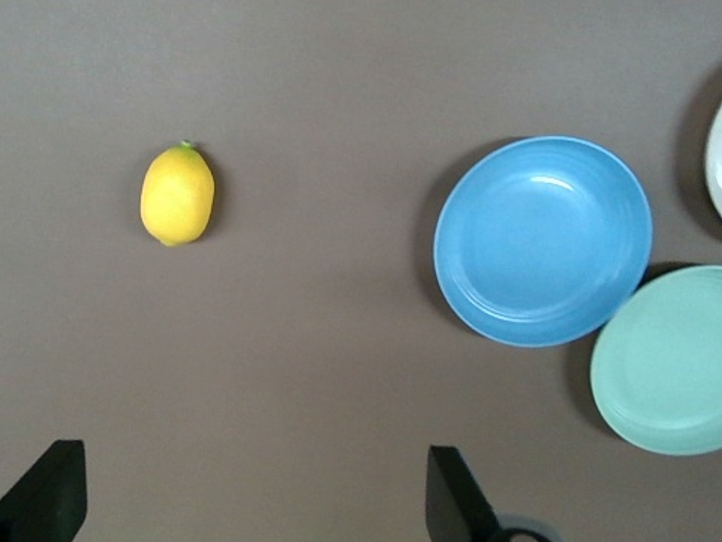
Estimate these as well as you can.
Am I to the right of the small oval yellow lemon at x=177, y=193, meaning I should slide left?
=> yes
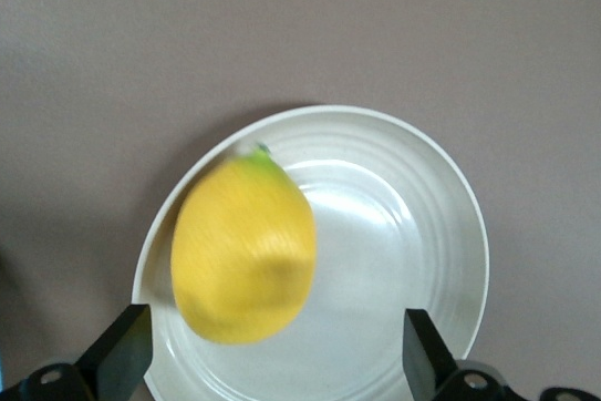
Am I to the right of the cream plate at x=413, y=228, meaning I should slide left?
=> no
